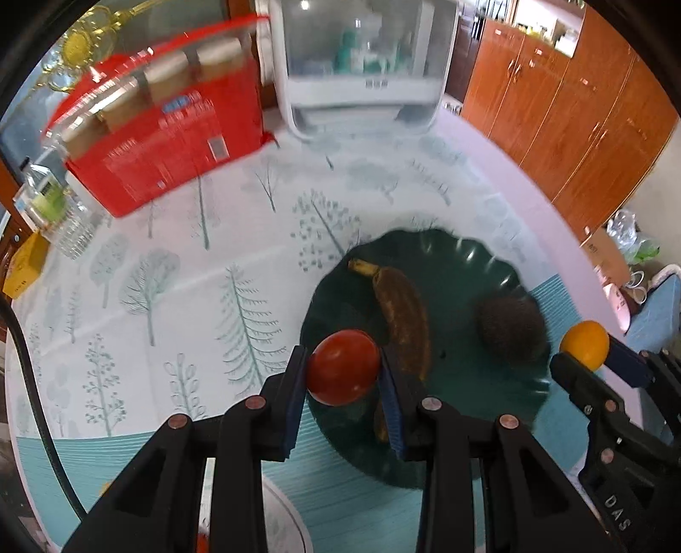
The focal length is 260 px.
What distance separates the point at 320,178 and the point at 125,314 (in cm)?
29.8

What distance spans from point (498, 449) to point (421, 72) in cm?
42.7

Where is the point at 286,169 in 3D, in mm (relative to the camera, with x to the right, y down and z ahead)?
(-71, -162, 327)

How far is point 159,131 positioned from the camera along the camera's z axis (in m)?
0.223

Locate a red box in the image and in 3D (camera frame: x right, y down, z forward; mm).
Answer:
(170, 141), at (-216, -189, 245)

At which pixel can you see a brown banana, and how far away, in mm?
(404,319), 195 mm

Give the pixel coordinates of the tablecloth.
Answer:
[170,277]

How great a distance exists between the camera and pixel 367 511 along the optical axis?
0.160 m

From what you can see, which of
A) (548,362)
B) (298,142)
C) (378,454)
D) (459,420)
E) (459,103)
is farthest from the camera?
(459,103)

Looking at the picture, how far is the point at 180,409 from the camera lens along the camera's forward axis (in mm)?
194

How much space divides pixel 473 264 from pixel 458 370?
10.8cm

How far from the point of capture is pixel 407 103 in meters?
0.313

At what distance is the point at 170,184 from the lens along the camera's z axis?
0.306 m

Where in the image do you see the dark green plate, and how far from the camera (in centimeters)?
[490, 272], 23.7 centimeters

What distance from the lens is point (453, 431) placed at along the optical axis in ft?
0.207

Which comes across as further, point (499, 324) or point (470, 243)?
point (470, 243)

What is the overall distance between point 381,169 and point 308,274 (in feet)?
0.611

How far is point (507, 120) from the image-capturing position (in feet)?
4.074

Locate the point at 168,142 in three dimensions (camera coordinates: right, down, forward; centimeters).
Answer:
(-21.9, -18.8, 24.5)

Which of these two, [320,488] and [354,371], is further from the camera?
[320,488]

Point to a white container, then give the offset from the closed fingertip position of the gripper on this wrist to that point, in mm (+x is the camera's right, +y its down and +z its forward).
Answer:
(362, 64), offset (31, -333, 122)

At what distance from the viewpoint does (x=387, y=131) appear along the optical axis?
36.7cm

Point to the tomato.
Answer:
(343, 367)
